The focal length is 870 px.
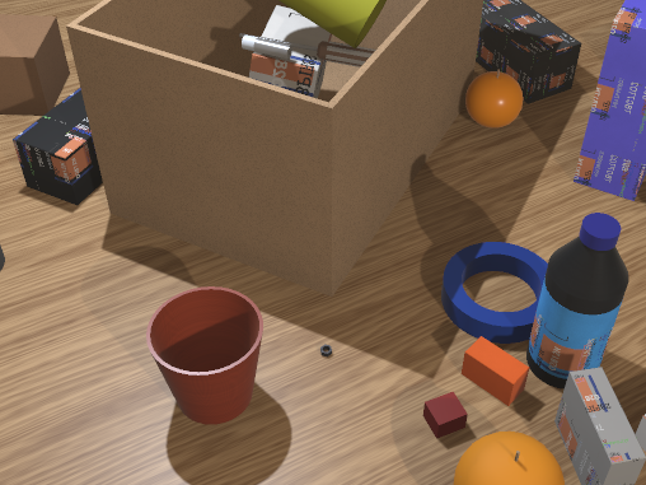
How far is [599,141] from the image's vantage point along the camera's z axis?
35.81 inches

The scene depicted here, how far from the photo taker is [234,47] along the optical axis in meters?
1.03

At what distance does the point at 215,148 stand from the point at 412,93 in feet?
0.69

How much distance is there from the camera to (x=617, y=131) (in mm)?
891

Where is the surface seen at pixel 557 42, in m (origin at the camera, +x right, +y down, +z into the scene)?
(0.287, -0.245, 1.044)

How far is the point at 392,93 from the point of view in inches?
31.63

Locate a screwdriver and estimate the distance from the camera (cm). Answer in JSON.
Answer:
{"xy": [333, 51], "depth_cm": 89.3}

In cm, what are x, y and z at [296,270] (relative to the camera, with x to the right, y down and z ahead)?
(-2.5, 2.7, 83.8)

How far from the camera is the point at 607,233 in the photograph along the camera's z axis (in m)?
0.66

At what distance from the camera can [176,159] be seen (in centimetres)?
81.8

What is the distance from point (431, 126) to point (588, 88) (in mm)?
265

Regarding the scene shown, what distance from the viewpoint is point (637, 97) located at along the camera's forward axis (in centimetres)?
85.5

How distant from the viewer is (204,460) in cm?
71.2

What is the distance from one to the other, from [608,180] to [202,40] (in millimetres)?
472

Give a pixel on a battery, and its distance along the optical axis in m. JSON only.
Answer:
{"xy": [267, 46], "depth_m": 0.879}

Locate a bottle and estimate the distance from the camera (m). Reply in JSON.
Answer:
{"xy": [577, 302], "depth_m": 0.680}
